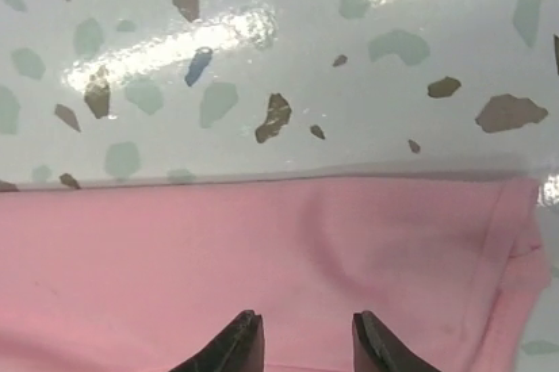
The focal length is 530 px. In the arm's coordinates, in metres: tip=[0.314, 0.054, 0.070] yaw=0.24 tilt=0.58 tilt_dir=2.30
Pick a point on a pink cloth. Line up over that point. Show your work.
Pink cloth: pixel (52, 302)
Where the gripper would land: (355, 249)
Error right in the picture ≈ -0.149 m
Error up in the picture ≈ -0.042 m
Picture right, in the arm's axes = (cos(yaw), sin(yaw)) = (cos(0.24), sin(0.24)) = (0.971, 0.238)
Picture up, in the arm's axes = (-sin(yaw), cos(yaw)) = (-0.238, 0.971)
Move = error right × picture right + error up × picture up = -0.149 × (0.971, 0.238) + (-0.042) × (-0.238, 0.971) = (-0.135, -0.076) m
New position = tip + move = (0.314, 0.054) + (-0.135, -0.076) = (0.179, -0.022) m
Distance to move = √((-0.135)² + (-0.076)²) = 0.155 m
Lined up before the move (within 0.02 m)? 0.155 ≥ 0.02, so no
